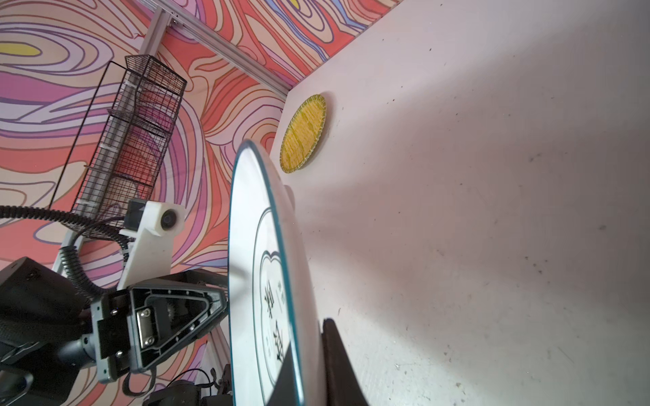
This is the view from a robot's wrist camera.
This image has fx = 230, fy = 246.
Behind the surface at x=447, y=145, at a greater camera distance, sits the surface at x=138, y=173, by 31 cm.
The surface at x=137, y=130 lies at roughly 56 cm from the camera.
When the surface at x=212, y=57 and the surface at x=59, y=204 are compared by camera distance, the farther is the surface at x=212, y=57.
